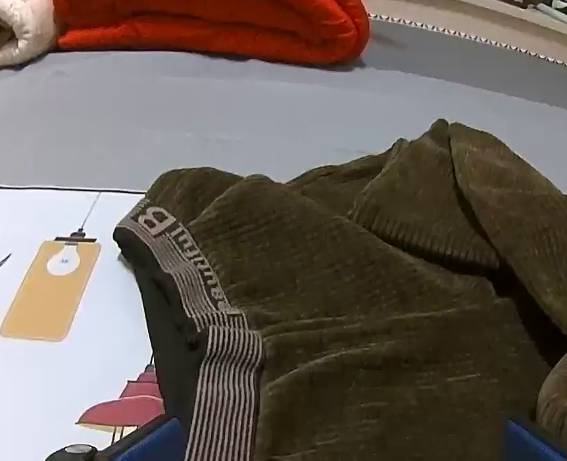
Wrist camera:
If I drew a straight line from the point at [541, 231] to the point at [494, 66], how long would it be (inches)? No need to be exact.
34 in
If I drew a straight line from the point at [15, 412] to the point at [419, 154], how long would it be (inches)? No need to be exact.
19 in
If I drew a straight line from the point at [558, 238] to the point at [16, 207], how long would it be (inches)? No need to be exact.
20 in
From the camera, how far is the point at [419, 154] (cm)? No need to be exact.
56 cm
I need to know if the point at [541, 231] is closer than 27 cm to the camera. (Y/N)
N
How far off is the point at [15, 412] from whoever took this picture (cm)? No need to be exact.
27 cm
